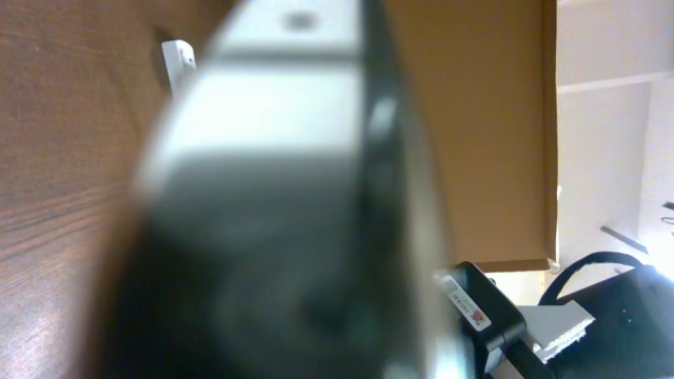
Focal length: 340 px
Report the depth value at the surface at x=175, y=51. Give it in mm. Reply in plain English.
Seen from the camera, the surface at x=175, y=51 lies at a depth of 527 millimeters.

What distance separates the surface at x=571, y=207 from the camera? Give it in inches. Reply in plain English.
The surface at x=571, y=207 has a depth from the camera of 93.3 inches.

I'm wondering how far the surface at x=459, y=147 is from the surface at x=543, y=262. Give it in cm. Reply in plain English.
The actual distance between the surface at x=543, y=262 and the surface at x=459, y=147 is close to 37.6 centimeters.

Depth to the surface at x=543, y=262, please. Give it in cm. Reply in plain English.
The surface at x=543, y=262 appears at a camera distance of 89.4 centimeters.

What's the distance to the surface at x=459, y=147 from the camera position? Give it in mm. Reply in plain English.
The estimated depth of the surface at x=459, y=147 from the camera is 892 millimeters.

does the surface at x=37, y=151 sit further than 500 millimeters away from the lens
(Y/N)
N

